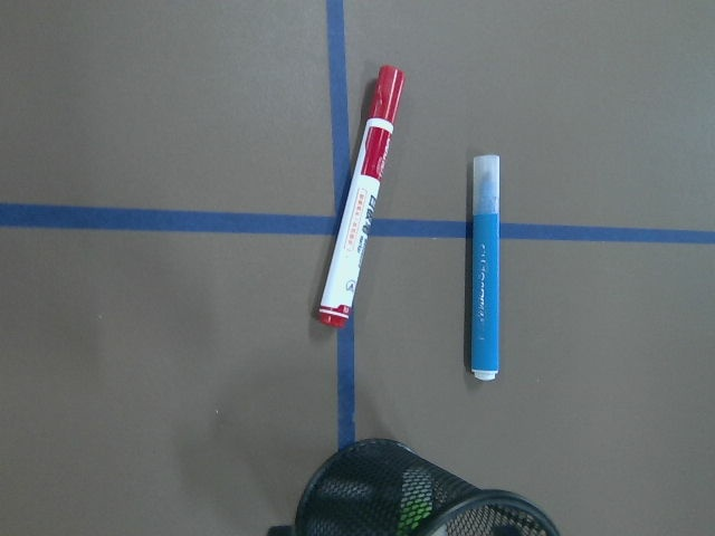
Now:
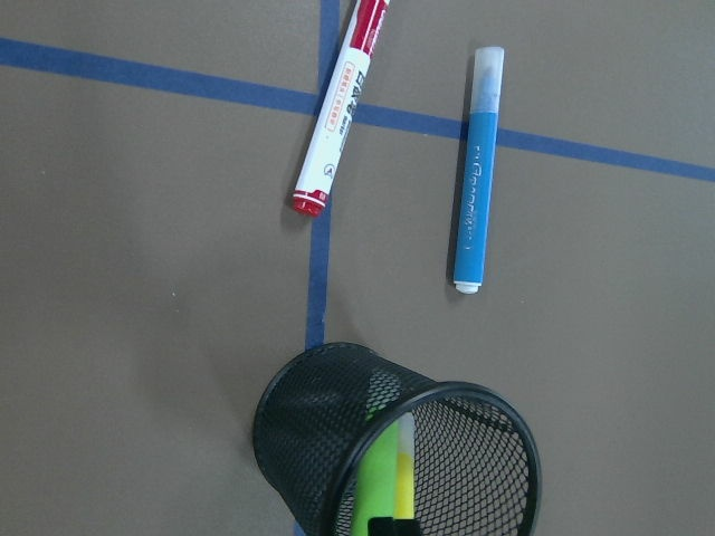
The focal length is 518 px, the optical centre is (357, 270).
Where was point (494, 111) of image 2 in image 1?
[495, 211]
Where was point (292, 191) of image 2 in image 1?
[317, 306]
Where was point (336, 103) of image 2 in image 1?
[353, 225]
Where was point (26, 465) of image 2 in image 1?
out of view
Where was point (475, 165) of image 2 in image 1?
[482, 262]
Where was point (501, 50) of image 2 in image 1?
[496, 157]
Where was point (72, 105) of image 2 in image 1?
[123, 255]
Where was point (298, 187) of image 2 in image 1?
[323, 302]
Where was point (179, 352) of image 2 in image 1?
[224, 464]
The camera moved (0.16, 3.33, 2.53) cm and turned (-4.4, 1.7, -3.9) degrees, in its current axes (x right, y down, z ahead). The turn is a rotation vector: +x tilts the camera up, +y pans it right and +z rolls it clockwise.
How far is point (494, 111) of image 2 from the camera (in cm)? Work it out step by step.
Match in image 1: (495, 211)
Lens distortion: small
With the camera's turn undone = (495, 211) rotated by (4.4, -1.7, 3.9) degrees = (485, 180)
Shift in y = 180 - 111 = 69 px
Pixels from centre = 180 - 270 = -90 px
Depth = (focal length · move down - pixels from centre · move ahead) / shift = (518 · 3.33 - (-90) · 2.53) / 69 = (1724.94 - (-227.7)) / 69 = 1952.64 / 69 = 28.3 cm
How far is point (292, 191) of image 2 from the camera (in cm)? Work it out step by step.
Match in image 1: (317, 306)
Lens distortion: small
With the camera's turn undone = (317, 306) rotated by (4.4, -1.7, 3.9) degrees = (301, 263)
Shift in y = 263 - 191 = 72 px
Pixels from centre = 263 - 270 = -7 px
Depth = (focal length · move down - pixels from centre · move ahead) / shift = (518 · 3.33 - (-7) · 2.53) / 72 = (1724.94 - (-17.71)) / 72 = 1742.65 / 72 = 24.2 cm
